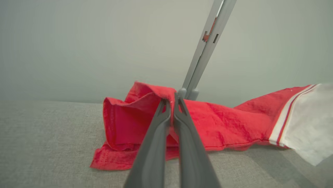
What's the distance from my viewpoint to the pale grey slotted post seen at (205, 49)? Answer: 19.0 inches.
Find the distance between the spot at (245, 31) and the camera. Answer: 18.1 inches.
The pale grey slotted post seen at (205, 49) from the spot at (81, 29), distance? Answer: 16.7 inches.
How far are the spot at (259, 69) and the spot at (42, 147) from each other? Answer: 29.4 inches.
